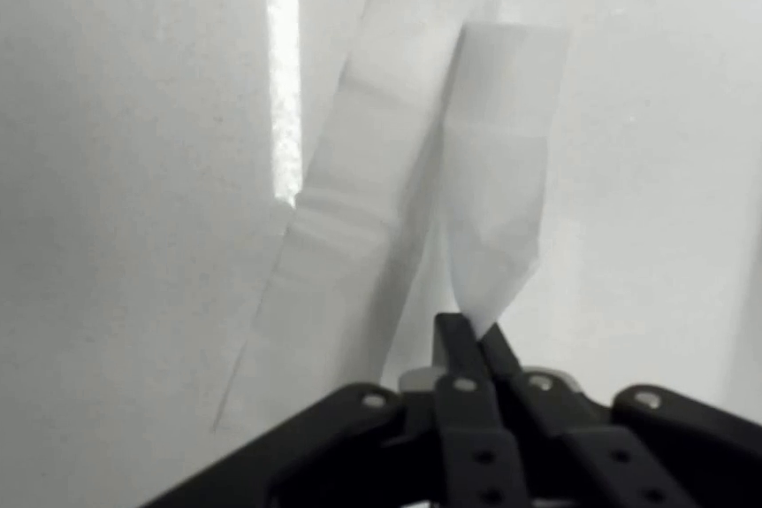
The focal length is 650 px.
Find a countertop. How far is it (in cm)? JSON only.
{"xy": [40, 321], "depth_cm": 15.0}
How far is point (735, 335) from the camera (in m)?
0.254
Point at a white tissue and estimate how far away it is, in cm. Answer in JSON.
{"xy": [499, 161], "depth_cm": 16.0}
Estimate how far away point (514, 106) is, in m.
0.173
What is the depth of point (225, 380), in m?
0.173
